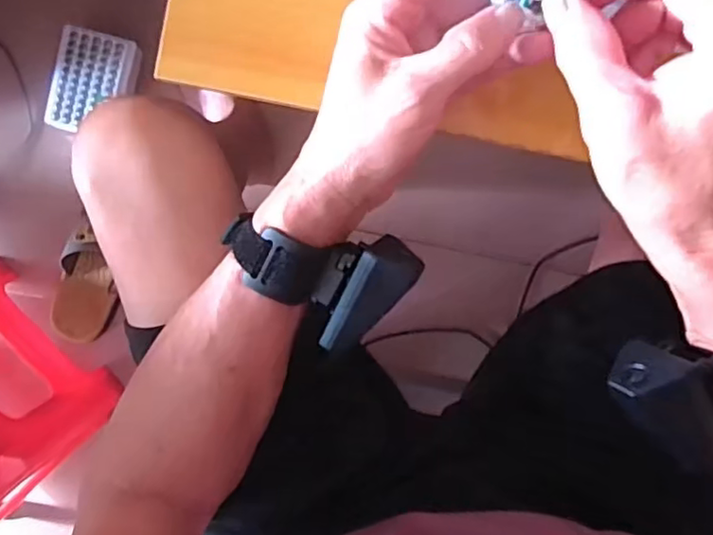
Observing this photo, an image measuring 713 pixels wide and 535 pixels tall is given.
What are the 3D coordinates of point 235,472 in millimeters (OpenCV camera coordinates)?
(-74, 123, 371)

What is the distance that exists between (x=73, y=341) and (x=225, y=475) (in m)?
0.520

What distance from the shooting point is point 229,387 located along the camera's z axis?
1.116ft

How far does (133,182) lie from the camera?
0.353m

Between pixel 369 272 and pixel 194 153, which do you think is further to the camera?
pixel 194 153

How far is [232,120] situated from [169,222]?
1.261 feet

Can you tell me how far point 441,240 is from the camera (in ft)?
2.822

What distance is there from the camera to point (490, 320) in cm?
87.7

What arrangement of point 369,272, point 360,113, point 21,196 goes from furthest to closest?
point 21,196 > point 369,272 > point 360,113

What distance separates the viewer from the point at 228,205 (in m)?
0.390

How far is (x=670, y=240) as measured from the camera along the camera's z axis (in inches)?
11.48

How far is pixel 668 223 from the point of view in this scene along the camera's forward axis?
28.6cm

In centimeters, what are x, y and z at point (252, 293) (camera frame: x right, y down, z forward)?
(-5.8, 1.4, 33.3)

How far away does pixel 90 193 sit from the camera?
14.12 inches

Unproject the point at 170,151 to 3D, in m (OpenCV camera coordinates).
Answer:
(-0.113, -0.070, 0.361)

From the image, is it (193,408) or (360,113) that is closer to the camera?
(360,113)

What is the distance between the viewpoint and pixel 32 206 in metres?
0.832

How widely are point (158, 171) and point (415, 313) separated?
55.9cm

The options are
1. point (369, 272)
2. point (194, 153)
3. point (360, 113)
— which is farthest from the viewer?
point (194, 153)

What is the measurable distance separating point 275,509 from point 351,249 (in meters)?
0.200

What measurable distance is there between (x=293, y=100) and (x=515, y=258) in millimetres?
567

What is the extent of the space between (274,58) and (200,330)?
0.162m

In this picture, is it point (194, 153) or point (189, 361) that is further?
point (194, 153)
